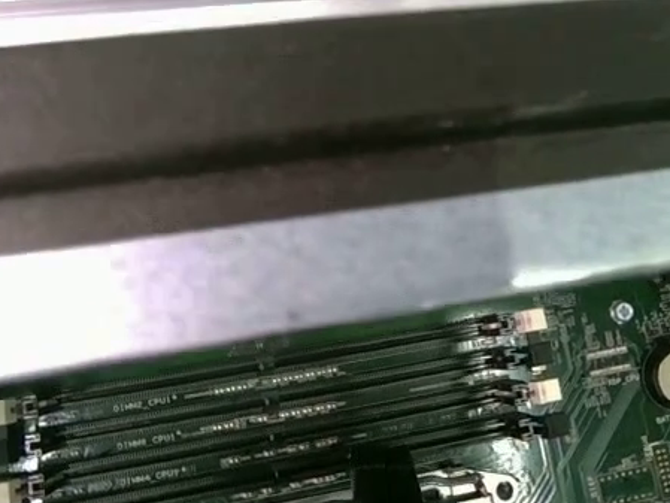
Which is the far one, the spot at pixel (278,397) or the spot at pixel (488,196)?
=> The spot at pixel (278,397).
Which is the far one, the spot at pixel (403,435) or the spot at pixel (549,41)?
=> The spot at pixel (403,435).
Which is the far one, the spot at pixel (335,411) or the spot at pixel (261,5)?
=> The spot at pixel (261,5).
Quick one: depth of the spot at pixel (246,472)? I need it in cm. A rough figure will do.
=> 17 centimetres.
